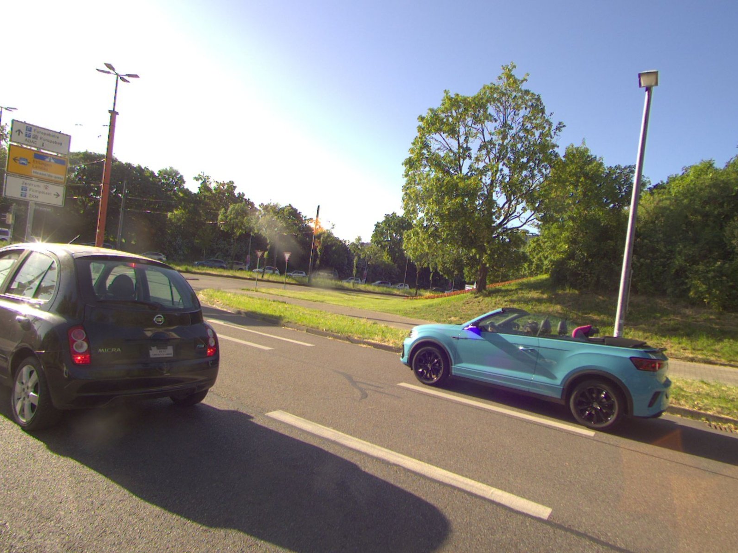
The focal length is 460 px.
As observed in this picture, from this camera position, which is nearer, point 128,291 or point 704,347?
point 128,291

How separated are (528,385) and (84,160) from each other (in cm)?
7428

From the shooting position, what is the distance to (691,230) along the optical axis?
1920cm

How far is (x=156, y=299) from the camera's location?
14.0ft

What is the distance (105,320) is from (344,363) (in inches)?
215

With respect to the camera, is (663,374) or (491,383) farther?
(491,383)

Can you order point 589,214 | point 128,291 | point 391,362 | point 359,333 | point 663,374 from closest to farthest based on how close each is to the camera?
point 128,291
point 663,374
point 391,362
point 359,333
point 589,214

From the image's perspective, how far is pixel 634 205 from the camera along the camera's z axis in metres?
9.45

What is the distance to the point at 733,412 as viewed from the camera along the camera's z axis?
25.5 ft

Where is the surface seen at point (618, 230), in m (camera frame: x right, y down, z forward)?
(11.12, -1.97, 20.14)

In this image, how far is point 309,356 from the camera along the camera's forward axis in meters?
9.07

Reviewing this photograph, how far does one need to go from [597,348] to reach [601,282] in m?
15.9

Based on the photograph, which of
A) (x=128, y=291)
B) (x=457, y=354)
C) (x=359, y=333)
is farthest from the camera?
(x=359, y=333)

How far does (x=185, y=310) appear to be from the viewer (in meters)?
4.51

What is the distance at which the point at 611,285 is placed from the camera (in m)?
20.0

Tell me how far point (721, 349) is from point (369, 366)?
12.4 metres

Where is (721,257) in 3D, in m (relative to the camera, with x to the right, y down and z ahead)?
(13.90, -0.71, 17.76)

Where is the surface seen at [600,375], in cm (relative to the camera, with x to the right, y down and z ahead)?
(319, 131, 618)

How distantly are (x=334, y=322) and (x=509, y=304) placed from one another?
10.5m

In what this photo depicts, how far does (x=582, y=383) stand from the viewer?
20.6ft

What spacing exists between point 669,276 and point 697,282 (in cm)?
105

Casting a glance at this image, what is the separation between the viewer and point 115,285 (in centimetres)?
491

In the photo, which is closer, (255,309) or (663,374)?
(663,374)
